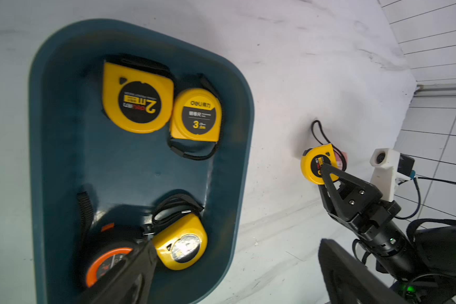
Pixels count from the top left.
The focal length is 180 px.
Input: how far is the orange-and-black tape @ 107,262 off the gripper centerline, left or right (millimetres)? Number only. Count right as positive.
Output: -115
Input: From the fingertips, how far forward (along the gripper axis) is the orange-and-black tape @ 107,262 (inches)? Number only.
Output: 1.6
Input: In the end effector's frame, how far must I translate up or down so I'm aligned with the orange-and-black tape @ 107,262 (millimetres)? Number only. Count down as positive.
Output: 76
